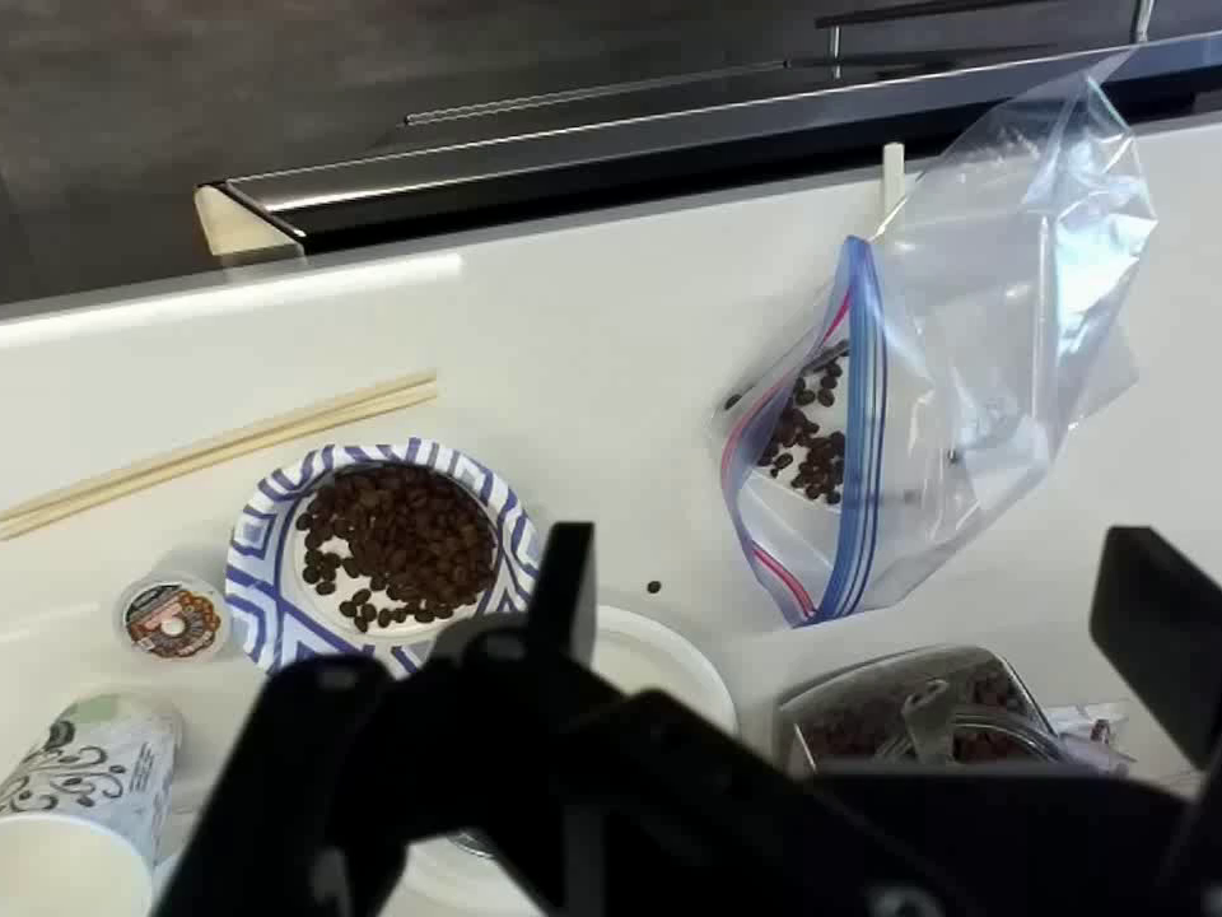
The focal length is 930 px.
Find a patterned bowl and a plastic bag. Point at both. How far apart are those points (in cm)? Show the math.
Patterned bowl: at (289, 632), depth ≈ 47.3 cm
Plastic bag: at (962, 333), depth ≈ 45.9 cm
Gap in the image plane ≈ 36.8 cm
Depth gap = 47.3 - 45.9 = 1.4 cm
Total distance = √(gap in the image plane² + depth gap²) = √(36.8² + 1.4²) = 36.8 cm
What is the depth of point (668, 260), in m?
0.472
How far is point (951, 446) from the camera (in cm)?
44.6
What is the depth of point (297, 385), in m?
0.456
